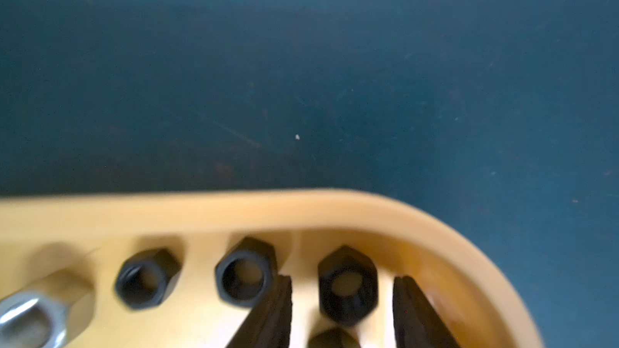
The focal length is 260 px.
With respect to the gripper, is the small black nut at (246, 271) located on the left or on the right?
left
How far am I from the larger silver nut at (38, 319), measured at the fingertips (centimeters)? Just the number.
10.3
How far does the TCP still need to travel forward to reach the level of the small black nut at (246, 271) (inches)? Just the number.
0.3
